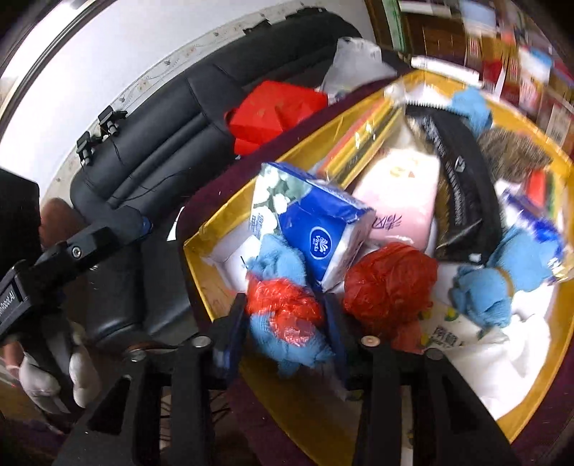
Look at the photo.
Input: Is it the case that the red plastic ball seen at (391,287) lies farther from the camera than point (314,209)?
Output: nope
Input: Length of the straight line joining the pink pack seen at (405,201) and the blue tissue pack seen at (323,237) (inches)? Digits only.
Output: 2.3
Input: Need depth of the pink pack seen at (405,201) from the camera. Answer in inches. Digits only.
Output: 4.7
Input: how far between the gold tray seen at (201,283) and the red plastic ball seen at (391,287)
Answer in inches. Digits only.
Output: 4.0
Input: What's the depth of the gold tray seen at (201,283) in this frame (inches)? Digits only.
Output: 4.8
Input: How far is the blue tissue pack seen at (323,237) from me, looking through this camera (inches)? Digits only.
Output: 4.4
Input: camera to the black pouch seen at (463,172) distance pls
Answer in inches. Digits only.
Output: 4.1
